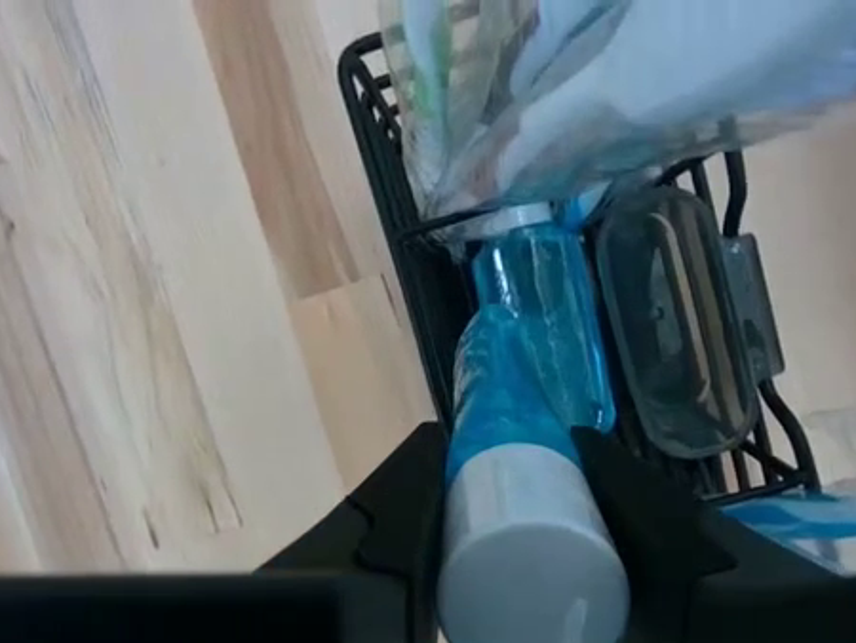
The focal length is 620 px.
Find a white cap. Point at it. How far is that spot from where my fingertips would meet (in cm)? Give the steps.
Where the fingertips would meet: at (510, 449), depth ≈ 10.9 cm
White cap: at (535, 596), depth ≈ 6.8 cm
Forward = object depth − fingertip depth = 6.8 − 10.9 = -4.1 cm
Right of the fingertips ≈ -0.1 cm
Down from the fingertips ≈ 0.9 cm
Straight-line distance = √(forward² + right² + down²) = √((-4.1)² + (-0.1)² + 0.9²) = 4.2 cm
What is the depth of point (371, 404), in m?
0.235
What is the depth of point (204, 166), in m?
0.232
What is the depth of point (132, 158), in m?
0.234
